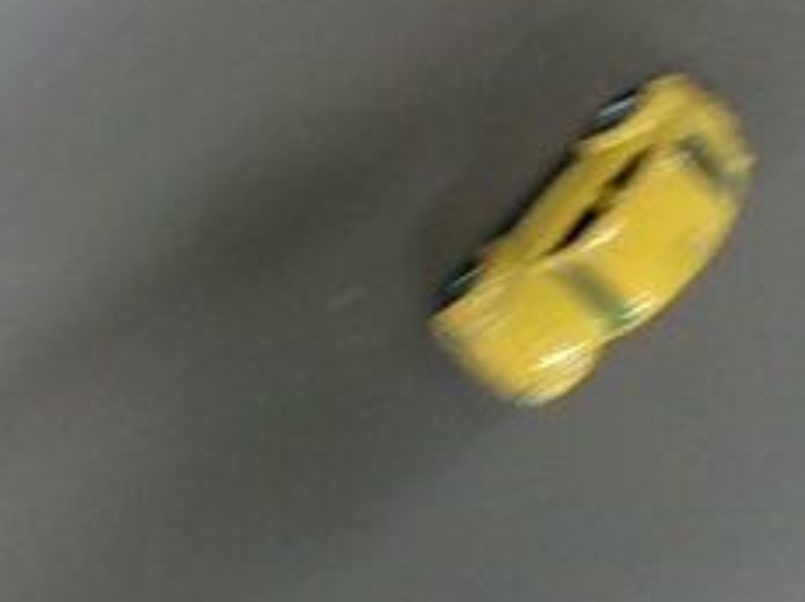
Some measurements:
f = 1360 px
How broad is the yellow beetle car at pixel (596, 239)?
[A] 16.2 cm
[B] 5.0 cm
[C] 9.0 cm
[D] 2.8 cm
B

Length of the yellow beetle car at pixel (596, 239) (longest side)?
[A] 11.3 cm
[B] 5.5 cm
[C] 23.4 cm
A

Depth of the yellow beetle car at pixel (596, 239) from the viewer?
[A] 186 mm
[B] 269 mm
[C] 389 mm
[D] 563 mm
C

